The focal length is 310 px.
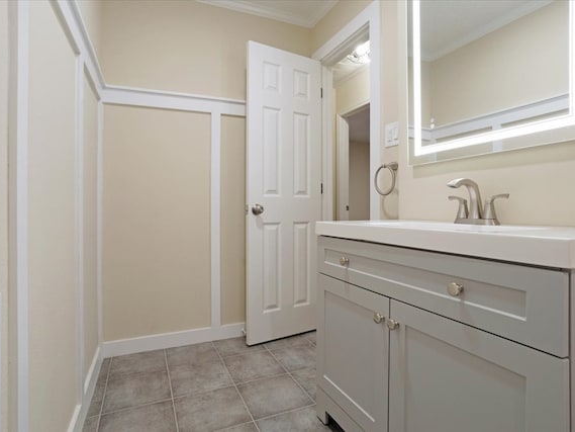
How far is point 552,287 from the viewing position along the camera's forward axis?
608 millimetres

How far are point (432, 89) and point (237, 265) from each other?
1630 mm

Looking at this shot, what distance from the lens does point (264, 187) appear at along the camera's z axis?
85.2 inches

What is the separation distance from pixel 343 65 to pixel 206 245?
7.35 feet

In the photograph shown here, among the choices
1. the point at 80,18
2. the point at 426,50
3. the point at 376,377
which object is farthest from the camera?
the point at 426,50

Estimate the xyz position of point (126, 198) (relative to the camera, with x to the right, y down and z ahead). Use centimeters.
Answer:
(-104, -11, 198)

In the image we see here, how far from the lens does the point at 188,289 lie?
2149 millimetres

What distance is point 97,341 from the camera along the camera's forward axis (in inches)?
70.1

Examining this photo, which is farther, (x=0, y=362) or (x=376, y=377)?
(x=376, y=377)

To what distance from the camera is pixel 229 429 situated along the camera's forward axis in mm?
1306

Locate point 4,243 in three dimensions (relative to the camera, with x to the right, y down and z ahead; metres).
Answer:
(-0.61, 0.06, 0.65)

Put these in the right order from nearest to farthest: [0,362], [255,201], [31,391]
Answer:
[0,362] → [31,391] → [255,201]

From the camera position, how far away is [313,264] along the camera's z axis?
238cm

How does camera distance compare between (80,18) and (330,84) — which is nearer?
(80,18)

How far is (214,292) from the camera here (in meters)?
2.21

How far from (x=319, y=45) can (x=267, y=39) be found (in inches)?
16.1

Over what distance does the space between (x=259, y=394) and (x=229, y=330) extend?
757 millimetres

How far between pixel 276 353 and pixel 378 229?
137 centimetres

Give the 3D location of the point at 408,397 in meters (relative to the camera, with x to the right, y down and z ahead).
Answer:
(0.35, 0.52, 0.92)

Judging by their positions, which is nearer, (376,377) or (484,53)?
(376,377)

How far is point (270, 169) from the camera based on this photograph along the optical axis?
2188 mm

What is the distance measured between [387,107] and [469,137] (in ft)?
1.72

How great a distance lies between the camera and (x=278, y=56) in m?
2.21
